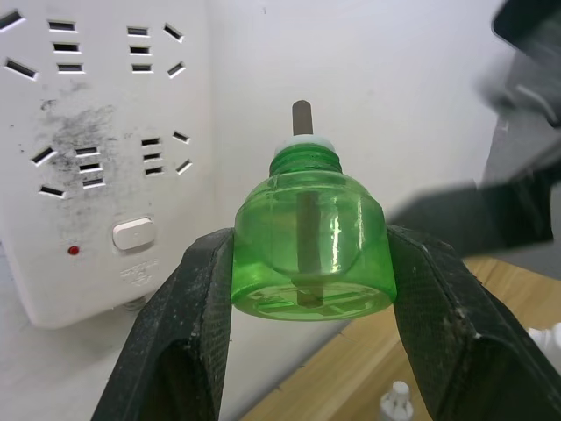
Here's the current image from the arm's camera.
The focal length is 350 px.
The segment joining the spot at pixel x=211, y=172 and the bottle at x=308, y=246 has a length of 0.113 metres.
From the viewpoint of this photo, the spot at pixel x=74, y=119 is 0.132 metres away.
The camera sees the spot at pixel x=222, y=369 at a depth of 0.071 metres.
